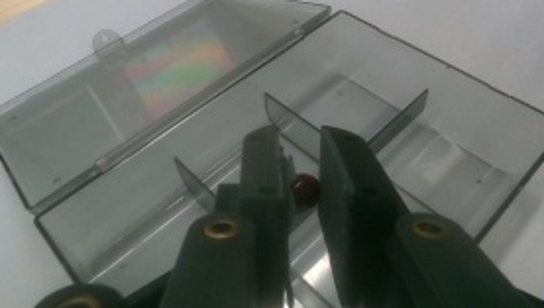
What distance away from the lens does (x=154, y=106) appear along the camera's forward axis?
0.254 m

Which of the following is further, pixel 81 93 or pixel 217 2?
pixel 217 2

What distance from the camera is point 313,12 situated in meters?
0.305

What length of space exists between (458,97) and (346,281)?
15.9 centimetres

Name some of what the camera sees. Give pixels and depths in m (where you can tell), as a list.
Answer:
- small dark red bead (305,187)
- box (468,136): 0.233 m

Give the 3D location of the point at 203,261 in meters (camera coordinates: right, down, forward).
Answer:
(-0.010, 0.016, 0.065)

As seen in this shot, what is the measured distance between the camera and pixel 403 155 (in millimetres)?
227

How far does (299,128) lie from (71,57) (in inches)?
6.80

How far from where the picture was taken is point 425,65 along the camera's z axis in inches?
8.41

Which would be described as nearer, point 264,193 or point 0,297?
point 264,193

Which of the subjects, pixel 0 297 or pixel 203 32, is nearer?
pixel 0 297

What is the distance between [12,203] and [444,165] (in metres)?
0.224

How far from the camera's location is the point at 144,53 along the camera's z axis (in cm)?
28.3

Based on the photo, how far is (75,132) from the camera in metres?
0.244

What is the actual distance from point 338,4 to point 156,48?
0.444ft

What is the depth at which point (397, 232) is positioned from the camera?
0.072m

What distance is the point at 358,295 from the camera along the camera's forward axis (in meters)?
0.082

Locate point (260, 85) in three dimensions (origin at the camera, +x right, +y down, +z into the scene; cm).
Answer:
(-0.7, -3.7, 22.5)
